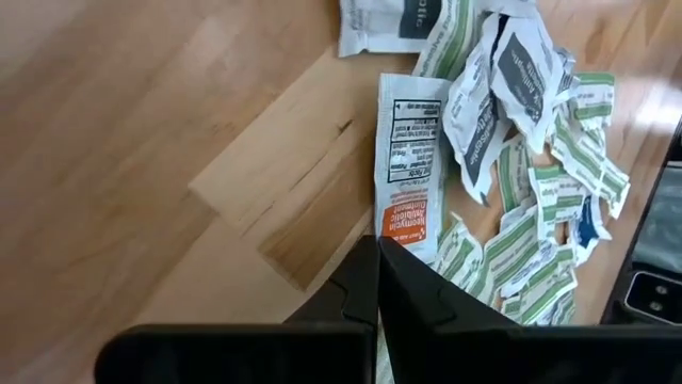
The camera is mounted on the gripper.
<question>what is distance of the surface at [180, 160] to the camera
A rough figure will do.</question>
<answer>Roughly 7 centimetres</answer>
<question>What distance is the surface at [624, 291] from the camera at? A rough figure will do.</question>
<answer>Roughly 32 centimetres</answer>
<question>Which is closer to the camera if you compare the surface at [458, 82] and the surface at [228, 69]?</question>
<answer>The surface at [228, 69]</answer>
